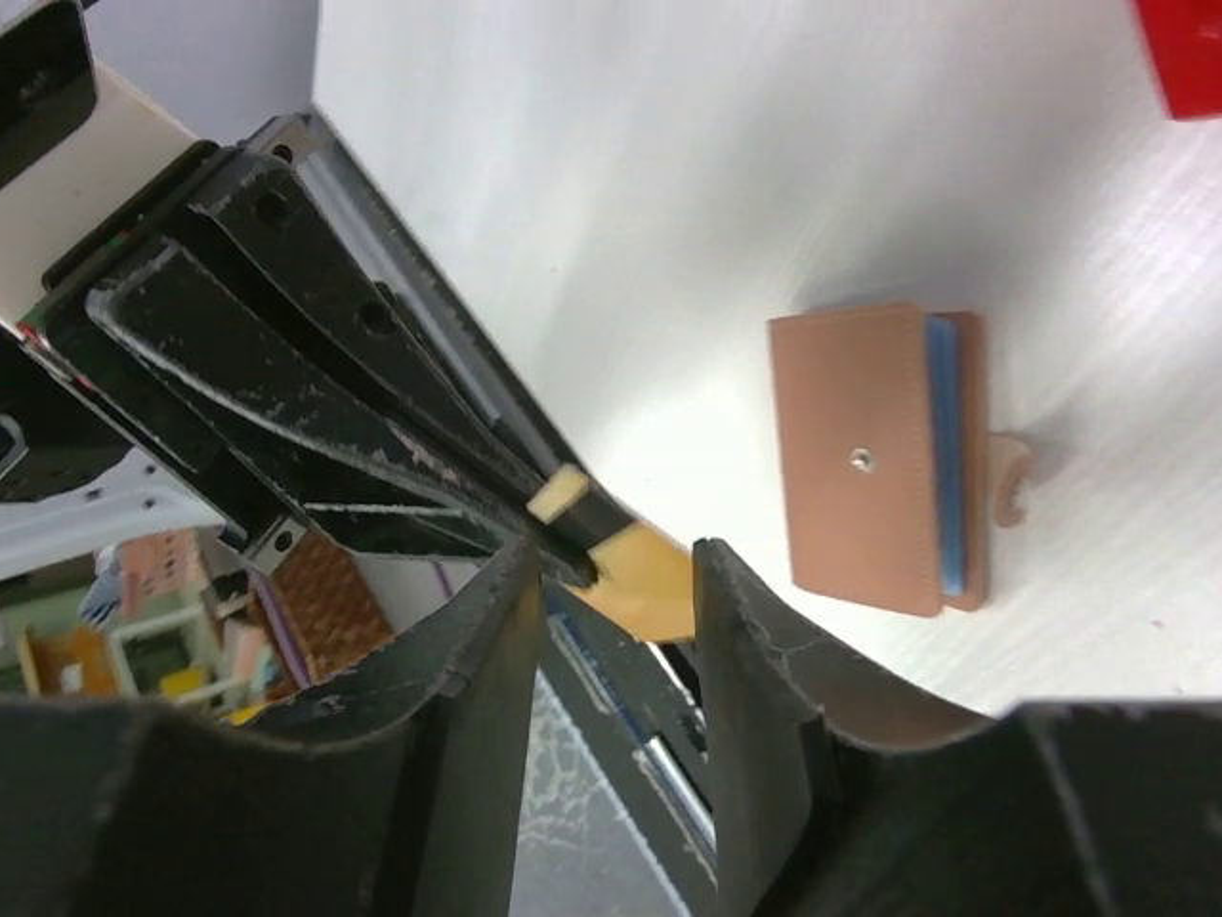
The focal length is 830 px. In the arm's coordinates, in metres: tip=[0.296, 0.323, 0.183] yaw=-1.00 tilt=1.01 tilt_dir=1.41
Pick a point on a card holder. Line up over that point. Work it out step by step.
Card holder: at (871, 469)
Where the gripper would land: (1042, 411)
Error right in the picture ≈ -0.043 m
Error up in the picture ≈ -0.024 m
Picture right, in the arm's axes = (cos(yaw), sin(yaw)) = (cos(-1.00), sin(-1.00)) = (0.540, -0.841)
Picture up, in the arm's axes = (-sin(yaw), cos(yaw)) = (0.841, 0.540)
Move = error right × picture right + error up × picture up = -0.043 × (0.540, -0.841) + (-0.024) × (0.841, 0.540) = (-0.043, 0.023) m
Goal = tip + move = (0.296, 0.323) + (-0.043, 0.023) = (0.253, 0.346) m
Distance to move = √((-0.043)² + 0.023²) = 0.049 m
Lined up to begin with (within 0.02 m)? 0.049 ≥ 0.02, so no
